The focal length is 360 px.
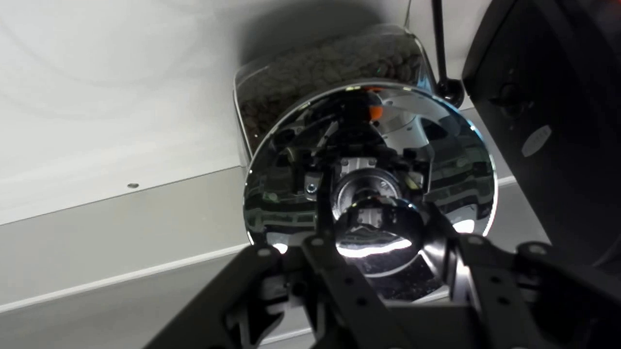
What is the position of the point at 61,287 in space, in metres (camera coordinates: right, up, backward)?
(-0.275, -0.122, -0.390)

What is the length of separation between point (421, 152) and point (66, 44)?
24.3 centimetres

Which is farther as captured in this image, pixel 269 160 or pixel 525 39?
pixel 525 39

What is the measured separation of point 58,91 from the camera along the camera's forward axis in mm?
275

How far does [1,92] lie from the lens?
0.866 ft

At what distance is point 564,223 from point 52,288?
0.501 metres

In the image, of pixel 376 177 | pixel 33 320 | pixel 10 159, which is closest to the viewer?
pixel 376 177

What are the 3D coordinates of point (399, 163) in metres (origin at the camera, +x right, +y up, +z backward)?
(0.042, 0.007, -0.174)

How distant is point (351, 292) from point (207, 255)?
330mm

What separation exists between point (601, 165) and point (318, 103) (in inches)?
7.48

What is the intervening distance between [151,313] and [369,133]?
0.339 m

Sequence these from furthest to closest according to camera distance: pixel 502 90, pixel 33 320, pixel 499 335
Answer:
1. pixel 33 320
2. pixel 502 90
3. pixel 499 335

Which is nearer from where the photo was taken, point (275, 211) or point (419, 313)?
point (419, 313)

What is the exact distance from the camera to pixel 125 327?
1.258ft

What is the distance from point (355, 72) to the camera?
218 mm

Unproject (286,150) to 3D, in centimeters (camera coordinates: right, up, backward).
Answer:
(-1.3, 1.3, -17.8)

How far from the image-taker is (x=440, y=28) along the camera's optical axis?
11.91 inches

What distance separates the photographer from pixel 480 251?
4.65 inches

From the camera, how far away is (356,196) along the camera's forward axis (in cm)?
17.1

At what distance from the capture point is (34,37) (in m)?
0.232

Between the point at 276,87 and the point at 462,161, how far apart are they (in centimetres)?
11.8

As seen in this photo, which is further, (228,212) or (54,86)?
(228,212)

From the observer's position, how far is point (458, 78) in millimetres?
375
